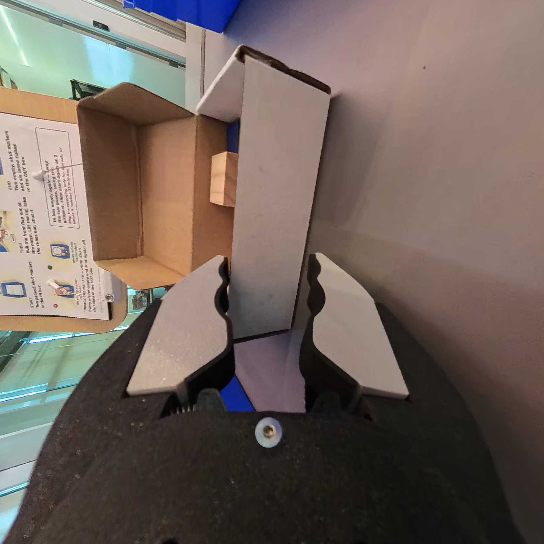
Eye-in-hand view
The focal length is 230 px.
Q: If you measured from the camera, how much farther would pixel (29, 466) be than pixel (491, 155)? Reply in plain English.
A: Roughly 2292 mm farther from the camera.
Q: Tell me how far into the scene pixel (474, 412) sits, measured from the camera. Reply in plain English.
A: It's 78 mm away.
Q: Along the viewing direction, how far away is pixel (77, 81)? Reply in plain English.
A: Close to 3494 mm.
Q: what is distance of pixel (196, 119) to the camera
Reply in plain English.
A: About 186 mm.
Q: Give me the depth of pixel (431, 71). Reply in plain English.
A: It's roughly 86 mm from the lens.
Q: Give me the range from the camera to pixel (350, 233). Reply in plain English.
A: Somewhere near 122 mm.
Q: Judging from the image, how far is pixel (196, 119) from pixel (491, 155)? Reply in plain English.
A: Looks like 194 mm.
